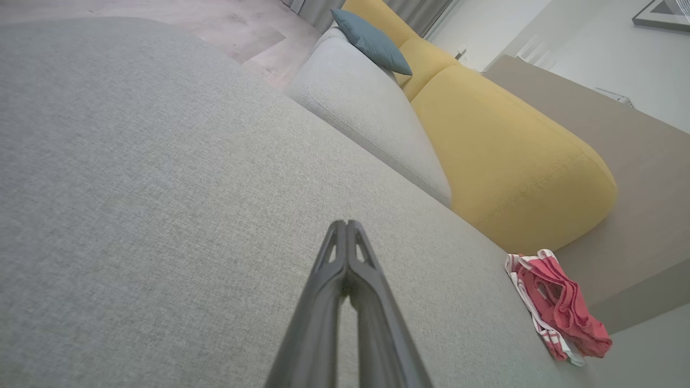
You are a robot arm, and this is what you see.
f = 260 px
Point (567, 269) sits 77 centimeters from the camera.
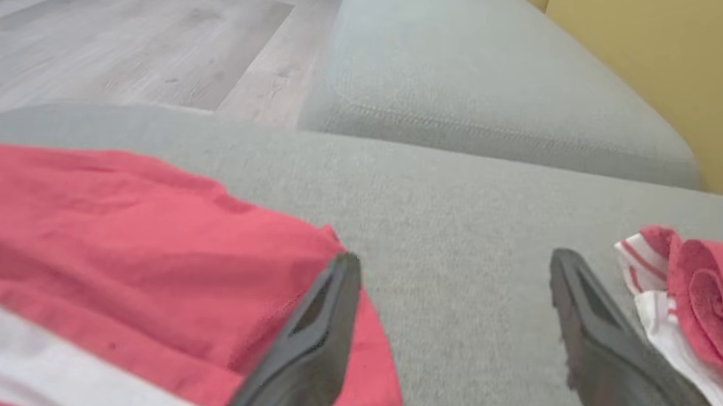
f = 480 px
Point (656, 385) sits 6 centimeters from the camera.
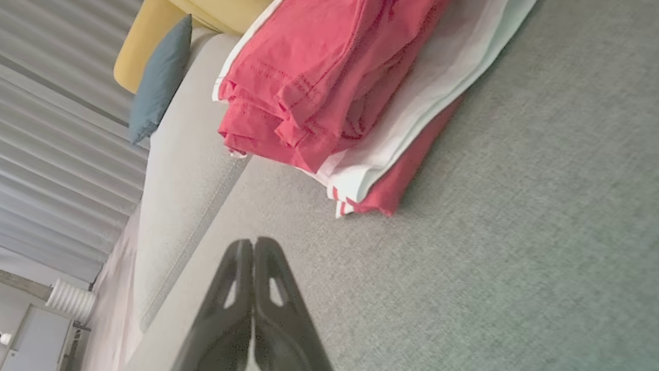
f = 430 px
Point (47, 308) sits 281 centimeters from the camera.
